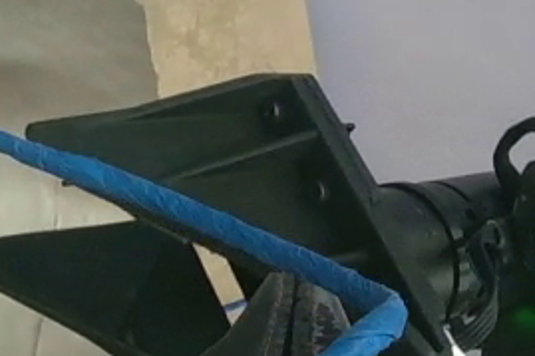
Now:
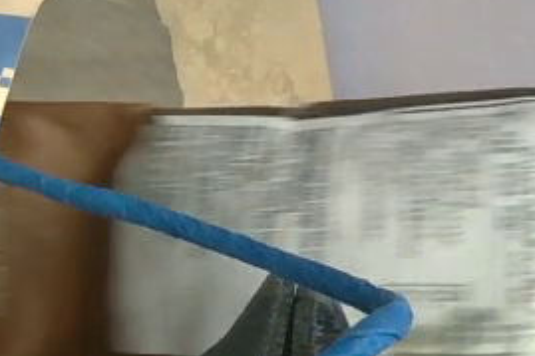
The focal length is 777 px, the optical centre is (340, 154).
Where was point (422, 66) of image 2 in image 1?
[411, 57]
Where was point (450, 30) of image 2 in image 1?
[438, 20]
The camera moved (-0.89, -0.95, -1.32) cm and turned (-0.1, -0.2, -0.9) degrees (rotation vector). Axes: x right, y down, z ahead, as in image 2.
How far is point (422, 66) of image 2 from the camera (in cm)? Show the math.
In image 1: (411, 57)
Lens distortion: small
Without the rotation = (411, 57) rotated by (0.1, 0.2, 0.9) degrees = (415, 57)
Parallax in y = 57 − 66 = -9 px, too small to triangulate
Depth by eye ≈ 90.8 cm
